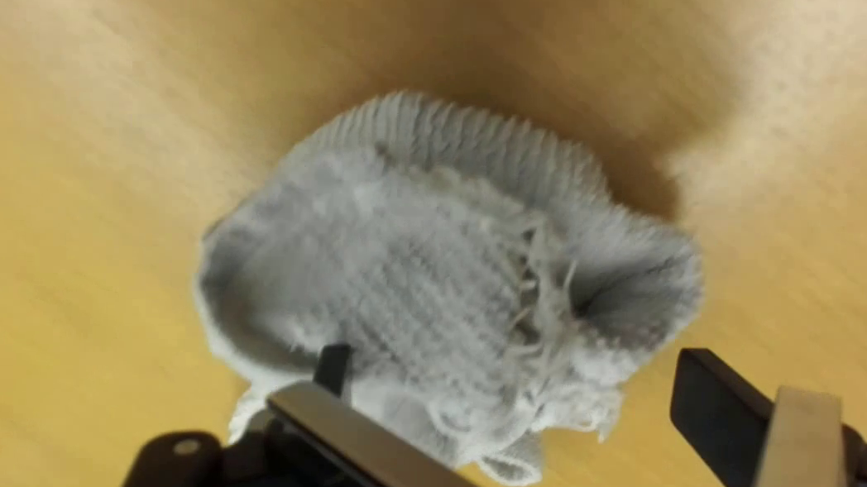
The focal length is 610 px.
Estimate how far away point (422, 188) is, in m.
0.160
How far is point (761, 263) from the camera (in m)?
0.205
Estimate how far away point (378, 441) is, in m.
0.101
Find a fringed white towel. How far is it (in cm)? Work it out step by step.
Pixel: (435, 245)
Edge pixels: (202, 245), (685, 326)
Size in pixels = sqrt((685 - 202)**2 + (326 - 245)**2) = 490 px
True size ~ 14.1 cm
Distance = focal length * true size / size in pixels = 610 * 14.1 / 490 = 17.6 cm
